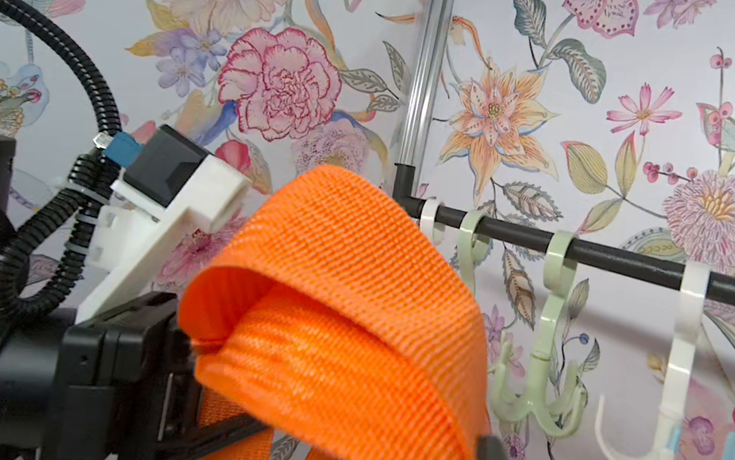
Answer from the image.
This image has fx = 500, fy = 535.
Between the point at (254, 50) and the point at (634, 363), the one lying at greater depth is the point at (254, 50).
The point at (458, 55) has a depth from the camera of 779 millimetres.
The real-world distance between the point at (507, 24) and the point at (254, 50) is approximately 358 millimetres.
